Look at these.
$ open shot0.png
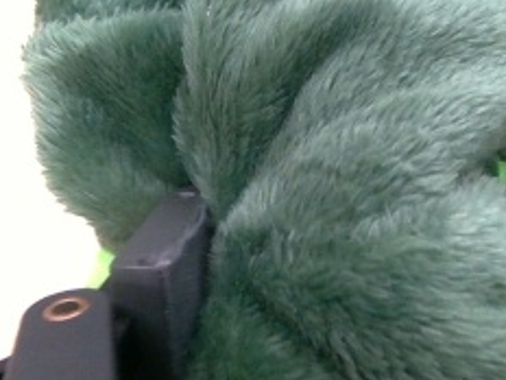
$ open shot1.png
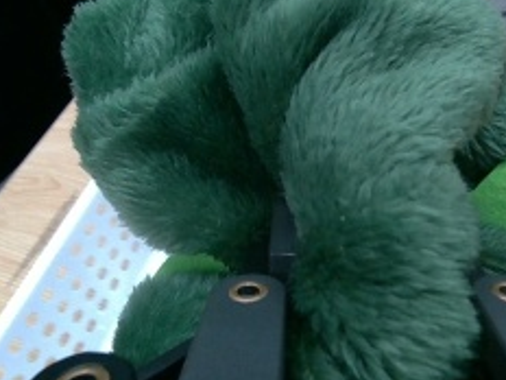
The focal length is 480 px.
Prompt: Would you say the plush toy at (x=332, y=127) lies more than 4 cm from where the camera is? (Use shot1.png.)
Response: Yes.

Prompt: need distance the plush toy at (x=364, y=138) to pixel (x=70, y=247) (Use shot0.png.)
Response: The actual distance between the plush toy at (x=364, y=138) and pixel (x=70, y=247) is close to 7 cm.

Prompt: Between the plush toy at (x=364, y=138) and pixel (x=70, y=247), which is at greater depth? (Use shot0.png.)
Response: In terms of distance to the camera, between the plush toy at (x=364, y=138) and pixel (x=70, y=247) the larger belongs to pixel (x=70, y=247).

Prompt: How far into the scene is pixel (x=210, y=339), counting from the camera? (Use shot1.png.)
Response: Along the camera's viewing axis, pixel (x=210, y=339) is 7 cm out.

